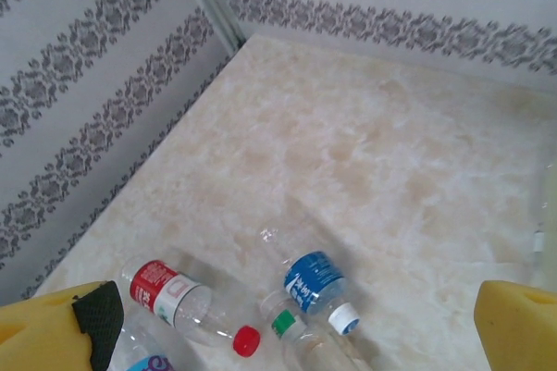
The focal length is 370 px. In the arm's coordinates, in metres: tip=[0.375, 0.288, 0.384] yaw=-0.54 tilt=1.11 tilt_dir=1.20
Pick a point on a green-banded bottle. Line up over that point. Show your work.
Green-banded bottle: at (294, 333)
Where the gripper would land: below the image
Gap right in the image ~ -0.117 m
Gap up in the image ~ 0.058 m
Image right, in the arm's axes = (cos(yaw), sin(yaw)) = (cos(-0.54), sin(-0.54)) = (0.858, -0.514)
Image up, in the arm's axes = (-sin(yaw), cos(yaw)) = (0.514, 0.858)
Move = gap right * image right + gap up * image up = -0.117 * (0.858, -0.514) + 0.058 * (0.514, 0.858) = (-0.071, 0.110) m
Target = tip + move = (0.375, 0.288) + (-0.071, 0.110) = (0.304, 0.398) m
Length of the move = sqrt((-0.071)**2 + 0.110**2) = 0.131 m
Lined up already (within 0.02 m)? 0.131 >= 0.02, so no
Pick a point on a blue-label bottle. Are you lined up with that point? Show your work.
Blue-label bottle: at (316, 281)
Where the gripper would land: below the image
Gap right in the image ~ -0.080 m
Gap up in the image ~ 0.105 m
Image right, in the arm's axes = (cos(yaw), sin(yaw)) = (cos(-0.54), sin(-0.54)) = (0.858, -0.514)
Image up, in the arm's axes = (-sin(yaw), cos(yaw)) = (0.514, 0.858)
Move = gap right * image right + gap up * image up = -0.080 * (0.858, -0.514) + 0.105 * (0.514, 0.858) = (-0.015, 0.131) m
Target = tip + move = (0.375, 0.288) + (-0.015, 0.131) = (0.360, 0.419) m
Length of the move = sqrt((-0.015)**2 + 0.131**2) = 0.132 m
Lined up (within 0.02 m)? 0.132 >= 0.02, so no
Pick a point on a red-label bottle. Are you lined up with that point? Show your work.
Red-label bottle: at (177, 295)
Where the gripper would land: below the image
Gap right in the image ~ -0.263 m
Gap up in the image ~ 0.107 m
Image right, in the arm's axes = (cos(yaw), sin(yaw)) = (cos(-0.54), sin(-0.54)) = (0.858, -0.514)
Image up, in the arm's axes = (-sin(yaw), cos(yaw)) = (0.514, 0.858)
Move = gap right * image right + gap up * image up = -0.263 * (0.858, -0.514) + 0.107 * (0.514, 0.858) = (-0.171, 0.227) m
Target = tip + move = (0.375, 0.288) + (-0.171, 0.227) = (0.204, 0.515) m
Length of the move = sqrt((-0.171)**2 + 0.227**2) = 0.284 m
Lined up (within 0.02 m)? 0.284 >= 0.02, so no
